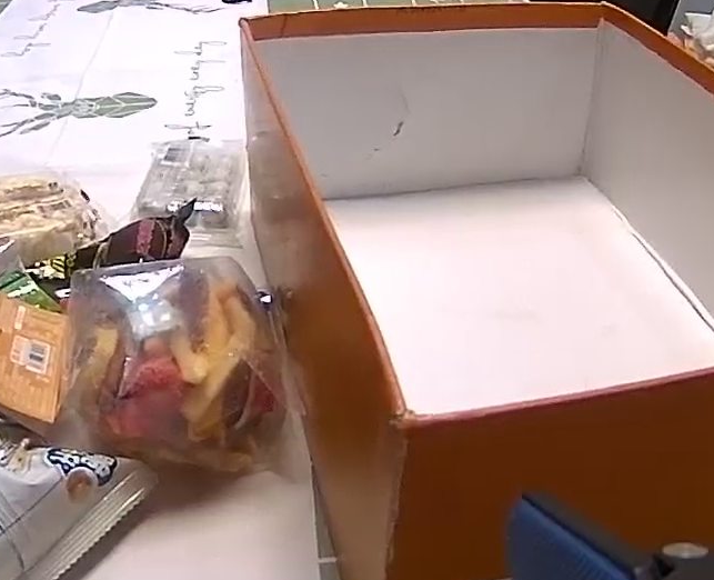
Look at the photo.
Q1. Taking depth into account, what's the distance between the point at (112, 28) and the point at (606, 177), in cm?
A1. 48.7

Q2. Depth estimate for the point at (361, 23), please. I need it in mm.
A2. 415

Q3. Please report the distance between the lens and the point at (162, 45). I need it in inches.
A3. 27.1

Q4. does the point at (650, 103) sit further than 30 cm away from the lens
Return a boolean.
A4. true

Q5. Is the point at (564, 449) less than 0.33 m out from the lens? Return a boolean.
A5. true

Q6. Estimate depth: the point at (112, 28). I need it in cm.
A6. 73.1

